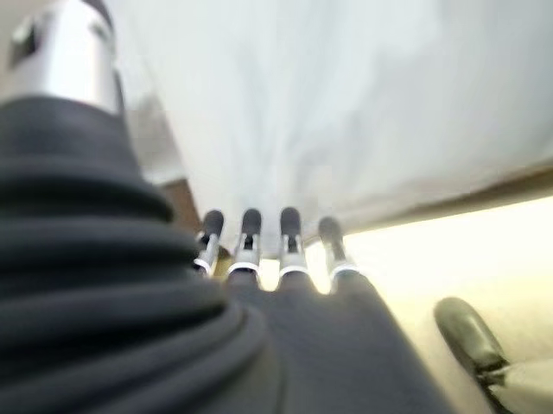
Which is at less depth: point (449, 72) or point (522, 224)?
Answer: point (449, 72)
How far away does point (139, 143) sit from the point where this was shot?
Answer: 48.1 cm
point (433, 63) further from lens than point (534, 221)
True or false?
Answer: false
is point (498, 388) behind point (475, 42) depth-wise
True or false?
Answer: true
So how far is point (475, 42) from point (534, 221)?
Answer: 42.1 cm
